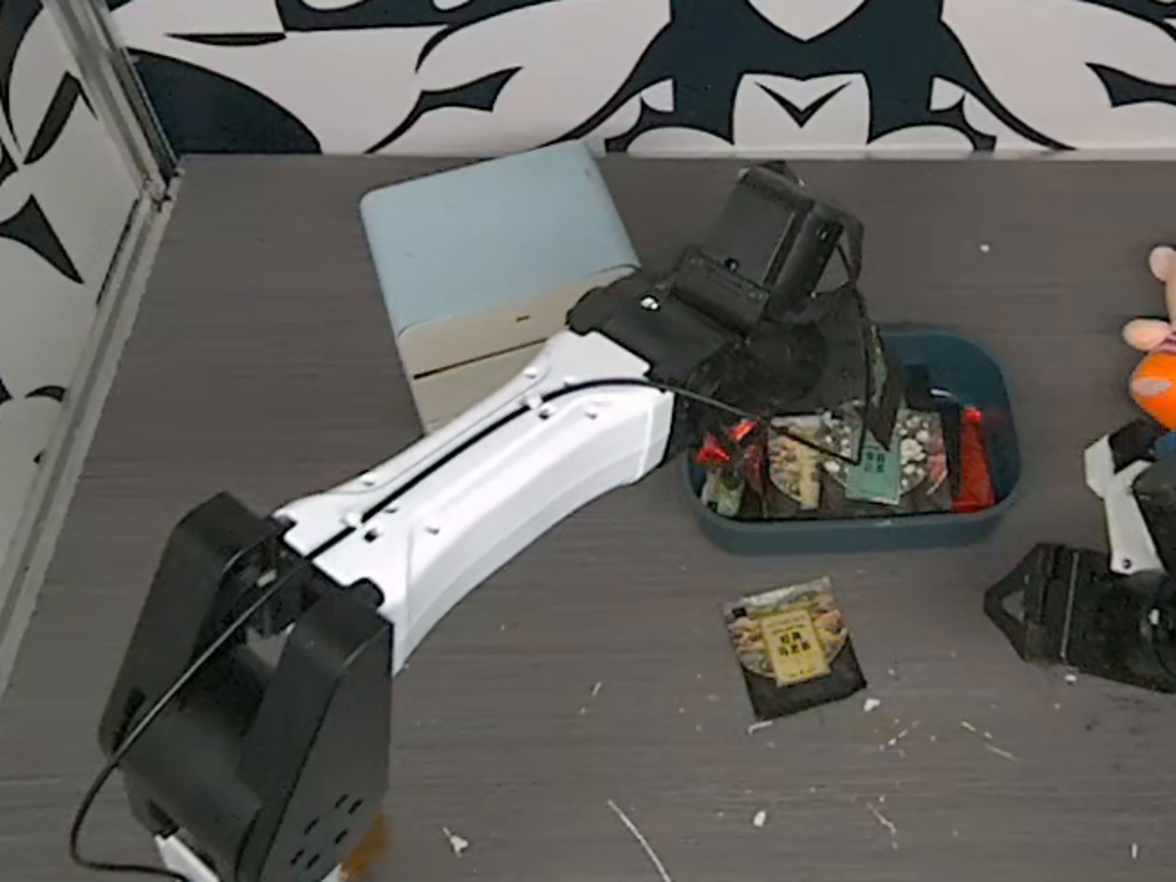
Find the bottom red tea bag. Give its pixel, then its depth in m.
(972, 494), 0.996 m
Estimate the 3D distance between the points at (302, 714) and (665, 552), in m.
0.525
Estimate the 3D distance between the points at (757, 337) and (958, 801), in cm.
38.6
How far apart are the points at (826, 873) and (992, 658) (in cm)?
18.4
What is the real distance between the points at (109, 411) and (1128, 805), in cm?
80.2
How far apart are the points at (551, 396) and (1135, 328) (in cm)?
60.6
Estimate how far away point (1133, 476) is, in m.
0.686
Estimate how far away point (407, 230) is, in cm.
96.9
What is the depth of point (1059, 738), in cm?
90.4
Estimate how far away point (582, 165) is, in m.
1.002
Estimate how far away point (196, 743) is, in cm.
49.2
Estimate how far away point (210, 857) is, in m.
0.488
